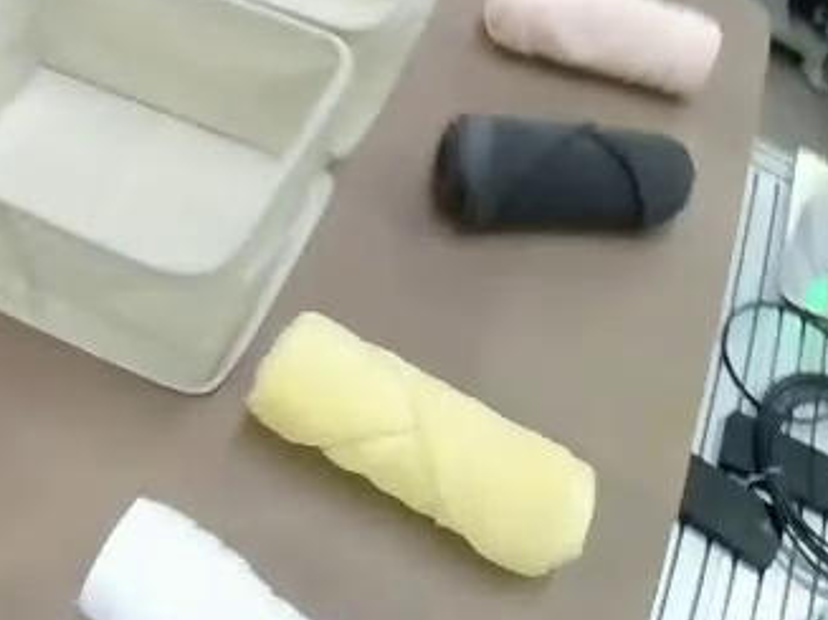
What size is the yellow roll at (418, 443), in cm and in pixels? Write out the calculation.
Actual size ≈ 22.0 cm
Opposite edges: (264, 359), (583, 534)
Apparent size = √((583 - 264)² + (534 - 359)²) = 364 px
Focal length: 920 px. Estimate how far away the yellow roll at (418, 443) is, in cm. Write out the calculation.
Distance = focal length × actual size / apparent size = 920 × 22.0 / 364 = 55.6 cm
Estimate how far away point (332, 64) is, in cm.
58.3
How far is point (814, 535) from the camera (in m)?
0.81
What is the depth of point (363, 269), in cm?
66.6
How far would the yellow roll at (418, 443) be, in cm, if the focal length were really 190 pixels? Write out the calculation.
Distance = focal length × actual size / apparent size = 190 × 22.0 / 364 = 11.5 cm
